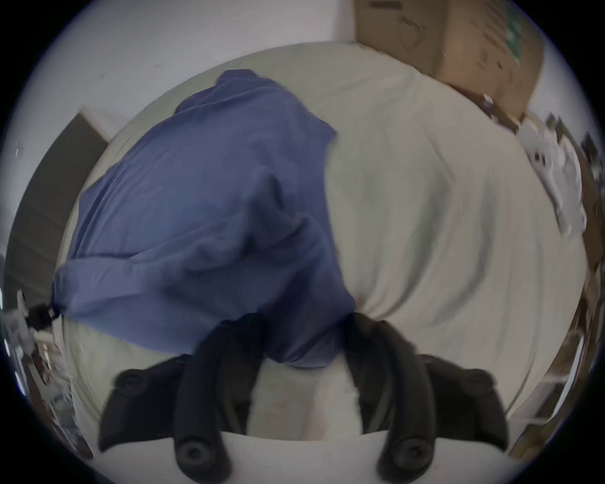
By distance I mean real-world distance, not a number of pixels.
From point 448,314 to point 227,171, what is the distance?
21.0 centimetres

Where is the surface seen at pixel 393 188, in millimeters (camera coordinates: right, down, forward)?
(65, -38, 114)

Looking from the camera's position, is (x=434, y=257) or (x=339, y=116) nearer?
(x=434, y=257)

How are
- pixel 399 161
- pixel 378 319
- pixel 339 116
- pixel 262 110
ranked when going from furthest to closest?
pixel 262 110
pixel 339 116
pixel 399 161
pixel 378 319

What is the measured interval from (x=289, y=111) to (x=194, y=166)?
4.75 inches

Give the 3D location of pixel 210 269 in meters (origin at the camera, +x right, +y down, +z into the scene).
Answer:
(-0.077, 0.023, 0.135)

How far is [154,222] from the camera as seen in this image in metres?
0.15

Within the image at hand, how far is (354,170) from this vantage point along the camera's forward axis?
12.2 cm

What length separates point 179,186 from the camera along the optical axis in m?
0.15

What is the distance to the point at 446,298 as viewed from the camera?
0.09 meters

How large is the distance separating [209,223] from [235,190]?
0.04 m

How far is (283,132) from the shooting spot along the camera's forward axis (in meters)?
0.15

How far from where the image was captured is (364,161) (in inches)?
4.88

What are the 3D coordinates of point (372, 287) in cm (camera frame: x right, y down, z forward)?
(4.0, 2.6, 9.5)

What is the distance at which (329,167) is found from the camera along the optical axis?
0.13 meters

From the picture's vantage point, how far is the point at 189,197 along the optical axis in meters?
0.15

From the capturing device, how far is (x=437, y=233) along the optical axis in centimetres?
9.9

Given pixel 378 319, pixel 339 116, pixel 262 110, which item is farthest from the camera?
pixel 262 110

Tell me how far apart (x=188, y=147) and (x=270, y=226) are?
162mm

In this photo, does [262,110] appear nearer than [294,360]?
No

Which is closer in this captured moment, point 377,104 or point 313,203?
point 313,203

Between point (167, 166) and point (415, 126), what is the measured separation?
284 millimetres

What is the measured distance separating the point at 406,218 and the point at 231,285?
13.5 cm
